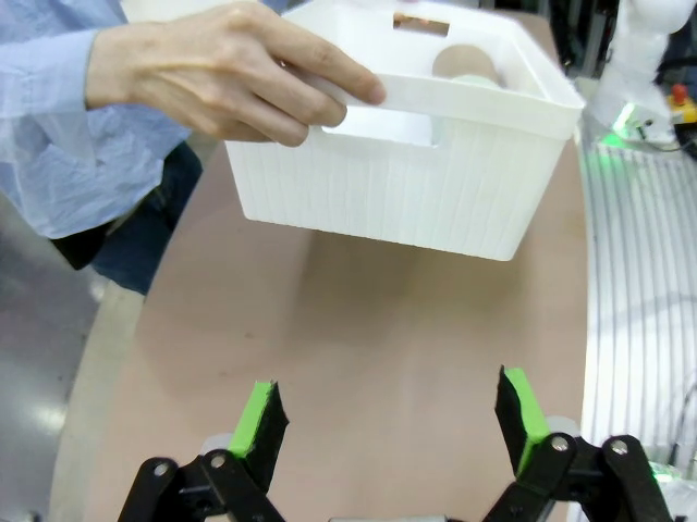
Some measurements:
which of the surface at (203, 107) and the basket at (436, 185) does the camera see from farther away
the basket at (436, 185)

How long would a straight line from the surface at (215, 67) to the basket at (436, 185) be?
about 17.8 centimetres

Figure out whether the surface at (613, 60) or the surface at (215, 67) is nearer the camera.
the surface at (215, 67)

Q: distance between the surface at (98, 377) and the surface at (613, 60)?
about 215.0 centimetres

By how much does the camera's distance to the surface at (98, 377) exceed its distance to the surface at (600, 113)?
about 82.0 centimetres

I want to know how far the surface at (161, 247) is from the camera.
about 75.6 centimetres

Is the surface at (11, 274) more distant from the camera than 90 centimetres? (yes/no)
yes

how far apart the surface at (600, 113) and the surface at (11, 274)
about 312.2 centimetres

